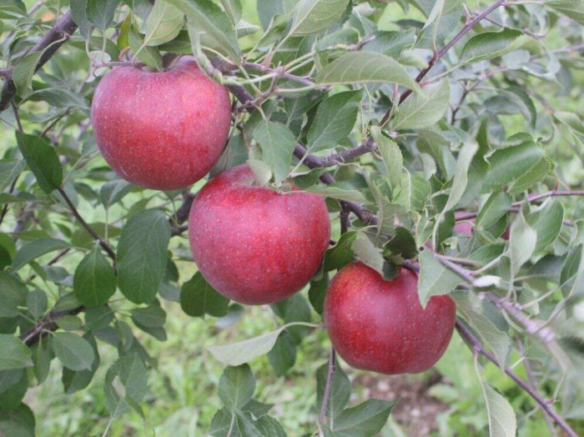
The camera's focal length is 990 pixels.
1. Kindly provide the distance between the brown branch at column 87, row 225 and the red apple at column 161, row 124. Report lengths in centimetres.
~20.9 cm
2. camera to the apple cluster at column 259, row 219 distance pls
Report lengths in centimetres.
~57.2 cm
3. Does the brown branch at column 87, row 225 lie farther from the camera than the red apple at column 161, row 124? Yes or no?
yes
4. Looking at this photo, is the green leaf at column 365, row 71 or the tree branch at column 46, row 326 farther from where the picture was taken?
the tree branch
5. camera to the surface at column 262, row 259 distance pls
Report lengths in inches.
~22.6 in
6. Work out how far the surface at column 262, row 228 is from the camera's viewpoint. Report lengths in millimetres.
~571 mm
